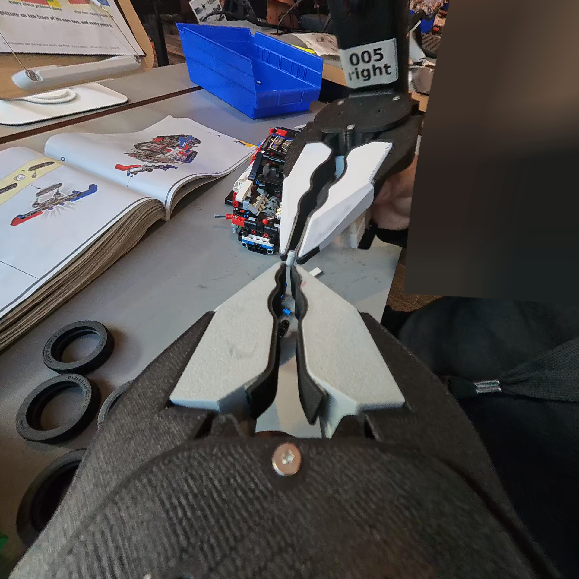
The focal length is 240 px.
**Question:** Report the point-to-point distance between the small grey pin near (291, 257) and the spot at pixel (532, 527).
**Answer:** 0.200 m

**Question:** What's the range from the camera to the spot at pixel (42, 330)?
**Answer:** Approximately 0.205 m.

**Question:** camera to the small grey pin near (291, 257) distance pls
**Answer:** I'd estimate 0.146 m.

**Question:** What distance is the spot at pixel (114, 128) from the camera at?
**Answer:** I'd say 0.429 m.

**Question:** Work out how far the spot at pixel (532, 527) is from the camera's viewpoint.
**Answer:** That's 0.133 m.

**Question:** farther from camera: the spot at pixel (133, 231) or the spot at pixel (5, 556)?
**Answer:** The spot at pixel (133, 231) lies farther out.

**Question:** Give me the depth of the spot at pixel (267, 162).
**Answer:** Looks like 0.317 m.

